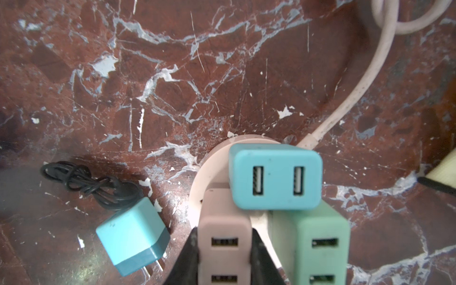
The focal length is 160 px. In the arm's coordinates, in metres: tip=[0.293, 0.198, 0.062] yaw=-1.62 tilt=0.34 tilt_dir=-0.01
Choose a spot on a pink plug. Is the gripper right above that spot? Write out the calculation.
Pink plug: at (224, 237)
Spot straight below the gripper: (223, 235)
Offset right in the image ≈ 0.001 m
Offset up in the image ≈ 0.009 m
Image right, in the arm's axes = (cos(yaw), sin(yaw)) = (cos(-1.62), sin(-1.62)) = (-0.049, -0.999)
Image up, in the arm's axes = (-sin(yaw), cos(yaw)) = (0.999, -0.049)
Move = offset right × image right + offset up × image up = 0.001 × (-0.049, -0.999) + 0.009 × (0.999, -0.049) = (0.009, -0.001) m
Goal = tip + move = (0.293, 0.198) + (0.009, -0.001) = (0.302, 0.197) m
Length of the move = √(0.009² + (-0.001)²) = 0.009 m
Lined up (within 0.02 m)? 0.009 < 0.02, so yes
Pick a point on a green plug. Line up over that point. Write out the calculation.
Green plug: at (320, 241)
Spot straight below the gripper: (223, 235)
Offset right in the image ≈ 0.050 m
Offset up in the image ≈ 0.006 m (measured in the arm's xy plane; from this camera angle, the point appears below the landing spot)
Image right, in the arm's axes = (cos(yaw), sin(yaw)) = (cos(-1.62), sin(-1.62)) = (-0.049, -0.999)
Image up, in the arm's axes = (-sin(yaw), cos(yaw)) = (0.999, -0.049)
Move = offset right × image right + offset up × image up = 0.050 × (-0.049, -0.999) + 0.006 × (0.999, -0.049) = (0.004, -0.050) m
Goal = tip + move = (0.293, 0.198) + (0.004, -0.050) = (0.297, 0.148) m
Length of the move = √(0.004² + (-0.050)²) = 0.050 m
Lined up before moving (within 0.02 m)? 0.050 ≥ 0.02, so no
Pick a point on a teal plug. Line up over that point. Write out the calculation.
Teal plug: at (275, 175)
Spot straight below the gripper: (223, 235)
Offset right in the image ≈ 0.026 m
Offset up in the image ≈ 0.037 m
Image right, in the arm's axes = (cos(yaw), sin(yaw)) = (cos(-1.62), sin(-1.62)) = (-0.049, -0.999)
Image up, in the arm's axes = (-sin(yaw), cos(yaw)) = (0.999, -0.049)
Move = offset right × image right + offset up × image up = 0.026 × (-0.049, -0.999) + 0.037 × (0.999, -0.049) = (0.036, -0.028) m
Goal = tip + move = (0.293, 0.198) + (0.036, -0.028) = (0.329, 0.170) m
Length of the move = √(0.036² + (-0.028)²) = 0.046 m
Lined up before moving (within 0.02 m)? 0.046 ≥ 0.02, so no
